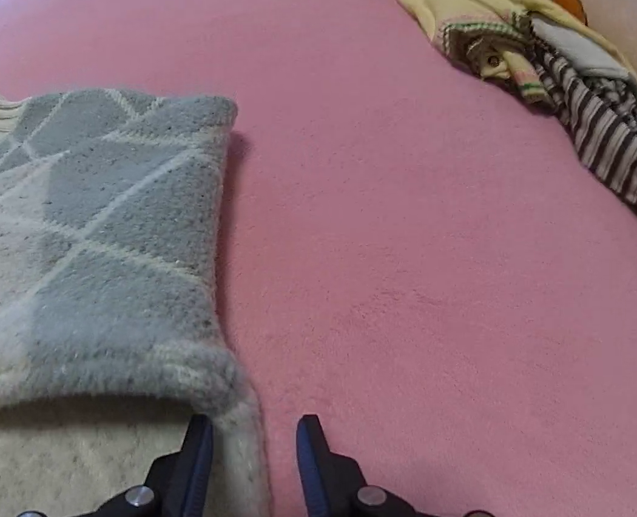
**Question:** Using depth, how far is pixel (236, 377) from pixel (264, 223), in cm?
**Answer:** about 8.0 centimeters

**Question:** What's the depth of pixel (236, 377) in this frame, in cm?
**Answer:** about 11.8 centimeters

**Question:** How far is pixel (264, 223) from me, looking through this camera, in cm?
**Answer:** about 17.4 centimeters

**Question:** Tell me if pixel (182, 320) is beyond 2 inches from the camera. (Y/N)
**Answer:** Y

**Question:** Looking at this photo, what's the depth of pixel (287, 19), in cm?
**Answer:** about 30.3 centimeters

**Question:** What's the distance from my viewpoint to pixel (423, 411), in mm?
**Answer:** about 140 millimeters

